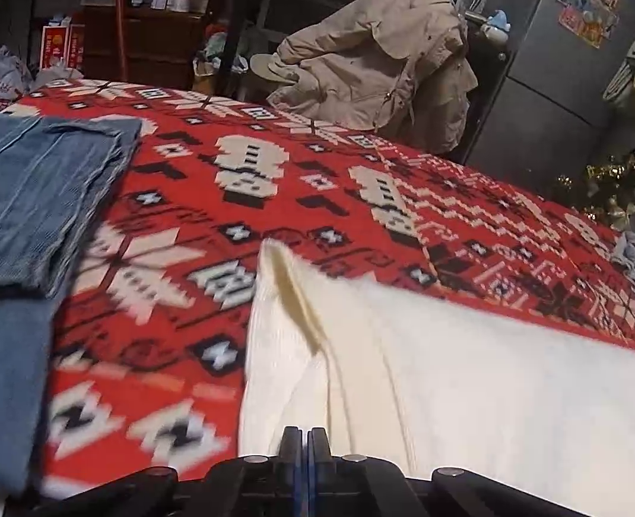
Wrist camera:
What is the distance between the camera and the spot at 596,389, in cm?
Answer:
approx. 25.1 cm
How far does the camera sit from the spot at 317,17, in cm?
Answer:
approx. 163.6 cm
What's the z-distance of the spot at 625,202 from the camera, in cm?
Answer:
approx. 131.0 cm
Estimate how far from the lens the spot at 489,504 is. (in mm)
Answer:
approx. 75 mm
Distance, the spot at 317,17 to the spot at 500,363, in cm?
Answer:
approx. 176.0 cm
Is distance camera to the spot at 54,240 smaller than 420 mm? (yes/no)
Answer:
yes
